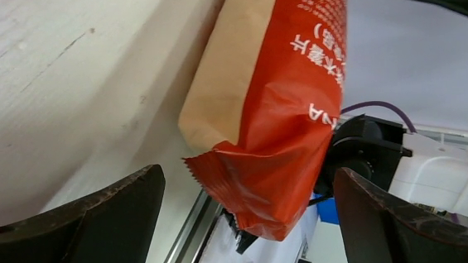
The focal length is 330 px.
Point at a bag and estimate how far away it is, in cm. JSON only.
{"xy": [260, 113], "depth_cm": 16.4}
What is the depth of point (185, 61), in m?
0.220
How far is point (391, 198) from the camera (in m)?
0.104
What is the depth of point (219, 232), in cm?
30.7
